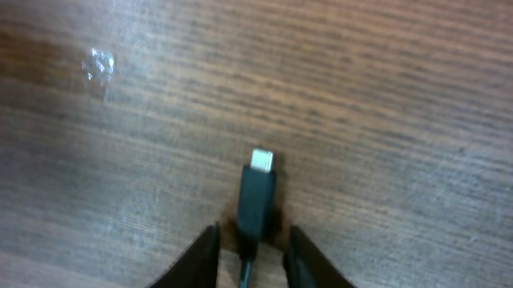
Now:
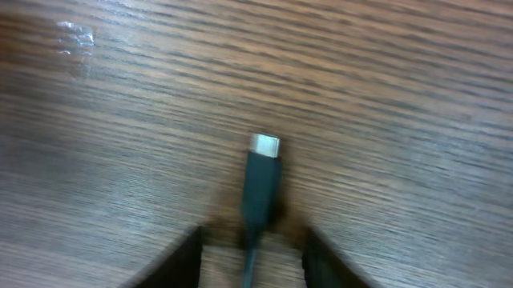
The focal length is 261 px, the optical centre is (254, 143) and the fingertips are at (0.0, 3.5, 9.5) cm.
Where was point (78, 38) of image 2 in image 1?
[100, 64]
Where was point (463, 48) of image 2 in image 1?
[455, 87]
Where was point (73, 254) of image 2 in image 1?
[77, 270]
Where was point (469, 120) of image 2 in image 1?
[462, 152]
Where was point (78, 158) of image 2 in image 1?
[91, 174]
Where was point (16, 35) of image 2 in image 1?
[45, 61]
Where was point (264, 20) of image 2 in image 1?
[272, 55]
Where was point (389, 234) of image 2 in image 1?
[386, 260]
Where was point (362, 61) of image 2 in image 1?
[362, 95]
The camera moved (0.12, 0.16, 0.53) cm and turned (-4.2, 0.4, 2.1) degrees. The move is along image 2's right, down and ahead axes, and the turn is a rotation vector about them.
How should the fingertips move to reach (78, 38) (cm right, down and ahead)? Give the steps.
Match in image 1: (100, 64)
Lens distortion: small, but the shift is too small to rely on once the turn is undone
Depth by eye ≈ 8.4 cm
Right of the camera = (x − centre x) × depth ÷ focal length = (78 − 254) × 8.4 ÷ 261 = -5.7 cm
Down from the camera = (y − centre y) × depth ÷ focal length = (38 − 143) × 8.4 ÷ 261 = -3.4 cm
Offset = (right, down, depth) − fingertips = (-5.7, -3.4, 8.4) − (0.0, 3.5, 9.5) = (-5.7, -6.9, -1.1) cm
If I closed now, would that point be between the fingertips? no
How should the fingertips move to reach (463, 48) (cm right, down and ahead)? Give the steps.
Match in image 1: (455, 87)
Lens distortion: small
With the camera's turn undone = (455, 87) rotated by (4.2, -0.4, -2.1) degrees = (453, 60)
Disparity in y = 60 − 48 = 12 px
Pixels from centre = 60 − 143 = -83 px
Depth = (focal length × move down − pixels from centre × move ahead) ÷ disparity = (261 × 0.16 − (-83) × 0.53) ÷ 12 = (41.76 − (-43.99)) ÷ 12 = 85.75 ÷ 12 = 7.1 cm
Right of the camera = (x − centre x) × depth ÷ focal length = (463 − 254) × 7.1 ÷ 261 = 5.7 cm
Down from the camera = (y − centre y) × depth ÷ focal length = (48 − 143) × 7.1 ÷ 261 = -2.6 cm
Offset = (right, down, depth) − fingertips = (5.7, -2.6, 7.1) − (0.0, 3.5, 9.5) = (5.7, -6.1, -2.4) cm
If I closed now, would that point be between the fingertips? no
